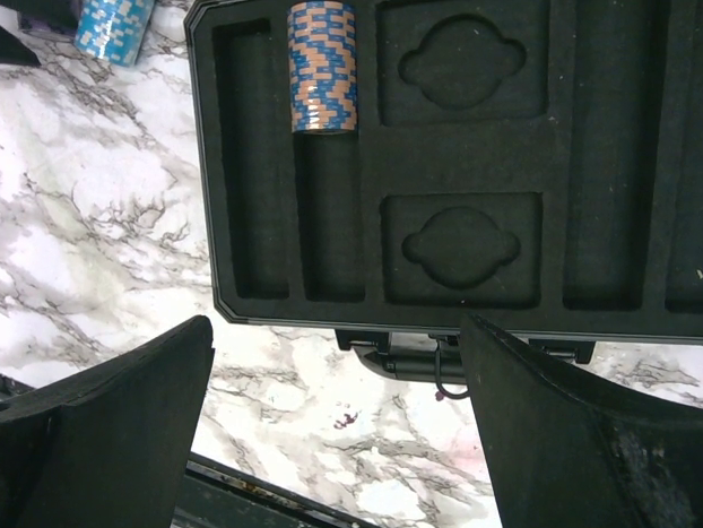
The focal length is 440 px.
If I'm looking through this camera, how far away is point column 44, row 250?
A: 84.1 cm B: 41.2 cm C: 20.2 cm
B
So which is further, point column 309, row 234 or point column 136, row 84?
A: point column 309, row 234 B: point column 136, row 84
B
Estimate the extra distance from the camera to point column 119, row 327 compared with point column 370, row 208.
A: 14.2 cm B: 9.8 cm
A
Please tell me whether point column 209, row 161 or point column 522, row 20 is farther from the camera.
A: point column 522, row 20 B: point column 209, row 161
B
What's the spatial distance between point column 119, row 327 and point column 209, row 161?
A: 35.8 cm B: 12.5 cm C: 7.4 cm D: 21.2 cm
D
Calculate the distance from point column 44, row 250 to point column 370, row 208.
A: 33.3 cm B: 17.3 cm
A
